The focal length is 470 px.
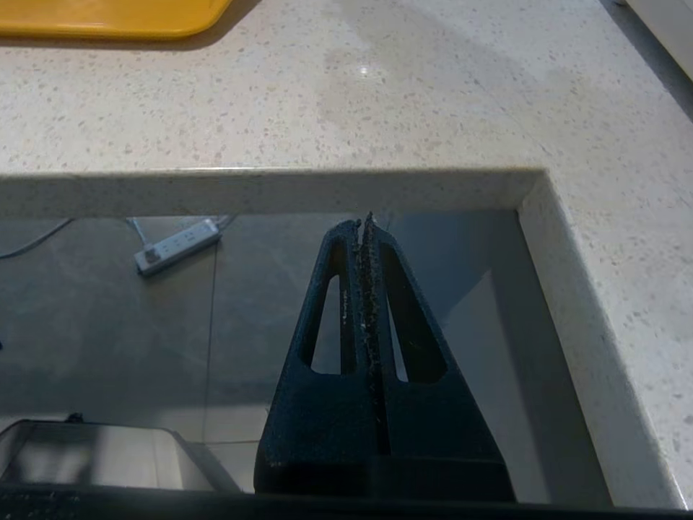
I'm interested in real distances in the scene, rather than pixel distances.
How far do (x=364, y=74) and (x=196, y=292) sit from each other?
91.2 cm

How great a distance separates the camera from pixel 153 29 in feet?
0.866

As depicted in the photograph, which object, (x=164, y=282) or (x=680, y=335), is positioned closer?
(x=680, y=335)

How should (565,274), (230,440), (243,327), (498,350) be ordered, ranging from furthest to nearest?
(243,327) > (230,440) > (498,350) > (565,274)

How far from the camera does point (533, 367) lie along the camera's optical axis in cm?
30.8

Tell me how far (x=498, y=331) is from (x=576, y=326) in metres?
0.129

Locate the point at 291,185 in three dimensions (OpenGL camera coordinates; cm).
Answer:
(-2.9, 4.0, -24.5)

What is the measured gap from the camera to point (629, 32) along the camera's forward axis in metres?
0.326

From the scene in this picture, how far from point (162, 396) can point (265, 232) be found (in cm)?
46.9

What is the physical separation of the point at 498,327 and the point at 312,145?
0.675ft

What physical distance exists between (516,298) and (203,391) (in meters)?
0.820

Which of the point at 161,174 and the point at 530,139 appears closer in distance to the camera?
the point at 161,174

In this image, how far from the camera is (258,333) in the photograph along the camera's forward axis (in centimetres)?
105.8

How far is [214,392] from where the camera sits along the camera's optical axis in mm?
982

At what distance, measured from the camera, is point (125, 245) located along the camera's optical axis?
44.40 inches

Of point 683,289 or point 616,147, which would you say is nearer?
point 683,289

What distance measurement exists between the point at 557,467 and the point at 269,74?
0.289m

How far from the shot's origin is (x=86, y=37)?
0.870 feet

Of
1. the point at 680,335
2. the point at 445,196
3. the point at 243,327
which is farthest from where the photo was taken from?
the point at 243,327

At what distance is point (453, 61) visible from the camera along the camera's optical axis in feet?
0.957

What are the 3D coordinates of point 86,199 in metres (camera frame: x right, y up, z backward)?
(-0.139, 0.032, -0.238)

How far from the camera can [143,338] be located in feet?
3.340

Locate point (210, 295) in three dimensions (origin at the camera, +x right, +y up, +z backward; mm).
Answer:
(-327, -84, -1090)
